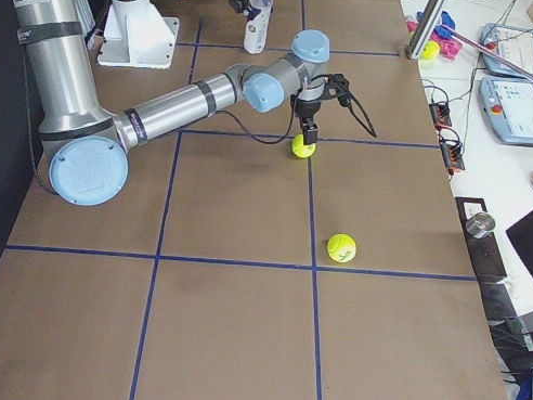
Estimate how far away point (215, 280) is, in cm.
98.9
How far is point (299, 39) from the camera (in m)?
0.805
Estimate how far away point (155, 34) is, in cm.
142.3
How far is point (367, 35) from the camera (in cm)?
151.4
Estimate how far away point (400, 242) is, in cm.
104.5
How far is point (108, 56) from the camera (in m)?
1.419
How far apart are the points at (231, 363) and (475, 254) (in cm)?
69.1
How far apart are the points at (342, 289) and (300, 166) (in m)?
0.362
